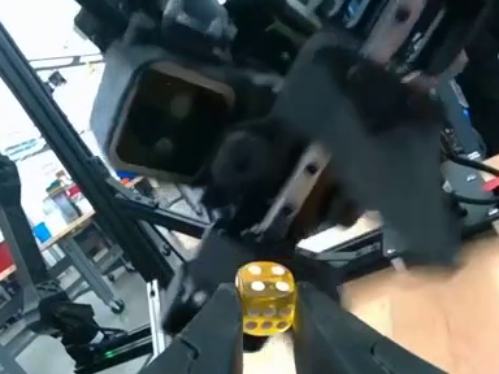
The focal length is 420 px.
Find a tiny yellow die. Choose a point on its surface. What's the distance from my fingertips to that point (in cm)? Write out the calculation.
Where the fingertips would meet: at (272, 302), depth ~ 10.9 cm
Tiny yellow die: at (265, 285), depth ~ 10.9 cm
Forward = object depth - fingertip depth = 10.9 - 10.9 = 0.0 cm
Right of the fingertips ~ -0.2 cm
Down from the fingertips ~ -0.4 cm
Distance = sqrt(forward**2 + right**2 + down**2) = sqrt(0.0**2 + (-0.2)**2 + (-0.4)**2) = 0.4 cm
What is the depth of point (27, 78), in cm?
53.8
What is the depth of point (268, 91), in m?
0.158
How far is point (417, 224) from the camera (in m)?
0.144
